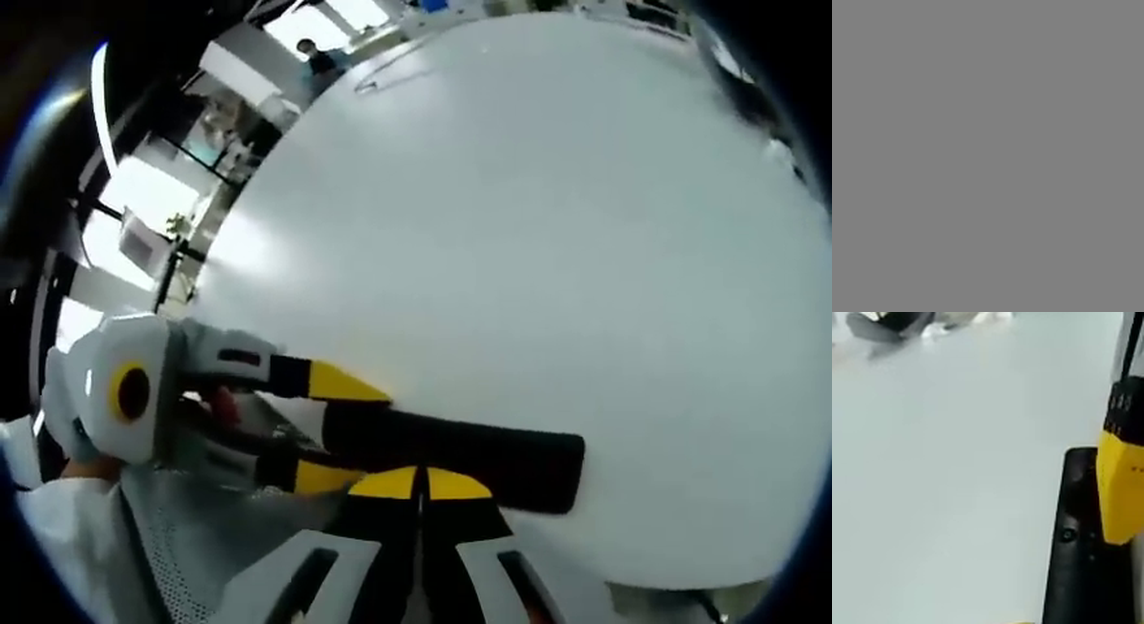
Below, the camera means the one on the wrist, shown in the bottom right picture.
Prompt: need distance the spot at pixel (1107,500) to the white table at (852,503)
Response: 18.7 centimeters

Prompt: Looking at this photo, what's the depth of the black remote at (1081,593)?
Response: 11.1 centimeters

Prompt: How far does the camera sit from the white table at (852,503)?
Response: 21.8 centimeters

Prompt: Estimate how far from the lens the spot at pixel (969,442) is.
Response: 23.6 centimeters

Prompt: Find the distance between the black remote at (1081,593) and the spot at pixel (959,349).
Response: 36.1 centimeters

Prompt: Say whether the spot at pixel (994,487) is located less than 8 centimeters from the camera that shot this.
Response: no

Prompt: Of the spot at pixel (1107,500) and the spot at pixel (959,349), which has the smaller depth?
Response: the spot at pixel (1107,500)

